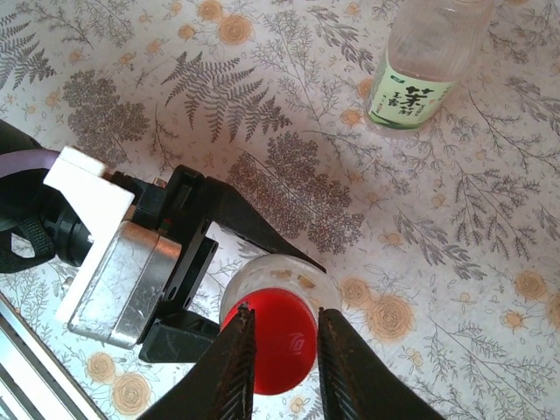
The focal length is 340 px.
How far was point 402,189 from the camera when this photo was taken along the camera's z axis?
356mm

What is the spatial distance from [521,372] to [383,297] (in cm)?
14.3

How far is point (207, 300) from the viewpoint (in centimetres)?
34.5

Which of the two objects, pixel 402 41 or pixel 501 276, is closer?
pixel 402 41

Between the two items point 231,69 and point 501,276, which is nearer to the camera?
point 501,276

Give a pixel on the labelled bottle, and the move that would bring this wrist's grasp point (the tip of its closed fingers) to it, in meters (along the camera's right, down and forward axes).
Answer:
[412, 87], offset (0.100, -0.129, 0.167)

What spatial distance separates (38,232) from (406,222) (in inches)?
12.16

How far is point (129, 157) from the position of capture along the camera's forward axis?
0.378 meters

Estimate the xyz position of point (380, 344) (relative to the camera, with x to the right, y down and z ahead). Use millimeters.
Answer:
(96, 127, 330)

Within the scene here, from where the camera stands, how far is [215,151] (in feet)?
1.226

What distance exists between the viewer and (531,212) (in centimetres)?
34.5

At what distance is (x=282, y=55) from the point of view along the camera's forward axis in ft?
1.282

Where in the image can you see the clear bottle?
[276, 279]

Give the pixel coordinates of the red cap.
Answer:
(280, 350)

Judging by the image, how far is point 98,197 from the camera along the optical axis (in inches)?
5.09

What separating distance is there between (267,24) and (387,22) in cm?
14.0

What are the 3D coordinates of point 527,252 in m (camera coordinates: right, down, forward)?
(0.247, 0.039, 0.338)

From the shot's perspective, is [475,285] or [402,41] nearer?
[402,41]

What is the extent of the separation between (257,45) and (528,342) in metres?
0.421

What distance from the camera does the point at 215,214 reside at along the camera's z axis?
18.0 cm
